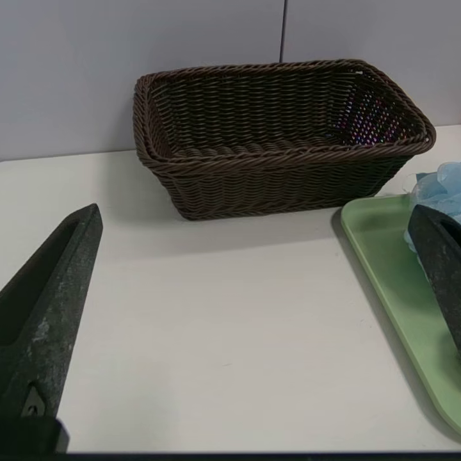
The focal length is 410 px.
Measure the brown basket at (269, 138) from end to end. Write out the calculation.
Physical size ≈ 29.0 cm
Edges: (136, 148), (432, 126)
Apparent size = √((432 − 136)² + (148 − 126)²) = 297 px
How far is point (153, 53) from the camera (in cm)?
49.1
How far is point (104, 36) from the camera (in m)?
0.47
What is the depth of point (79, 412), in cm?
31.0
